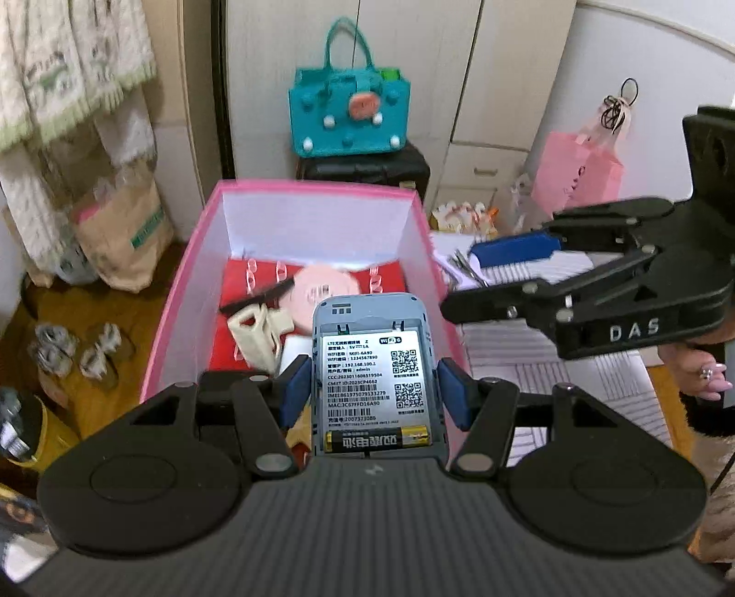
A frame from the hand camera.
Prompt: If you measured straight from the dark comb located at (257, 298) to the teal bag located at (348, 115) with a ruler, what would you get (meters)?
Response: 0.632 metres

Prompt: If you measured straight from the point at (347, 249) to the point at (378, 71) with a ruler, what would you get (meters)?
Response: 0.699 metres

Prompt: If you measured straight from the cream clip located at (257, 330) to the grey pocket WiFi router located at (372, 368) with a ruler, what would you get (meters)?
Response: 0.146 metres

Prompt: If you measured straight from the pink bag located at (578, 170) to the pink box located at (316, 188) with a ruler, what would you get (meters)?
Response: 0.859 metres

Prompt: If you measured straight from the point at (159, 408) to the point at (81, 208) with a ruler, what would you get (meters)?
Response: 1.110 metres

Prompt: If you measured straight from the point at (585, 115) to the point at (157, 374) with a ruler, what would you get (meters)?
Response: 1.205 metres

Prompt: How far back from the lens is the cream clip located at (257, 330) (meters)?
Response: 0.267 metres

Prompt: Ranking the pink box located at (316, 188) and the grey pocket WiFi router located at (372, 368) by distance from the camera, which comes out farther?
Response: the pink box

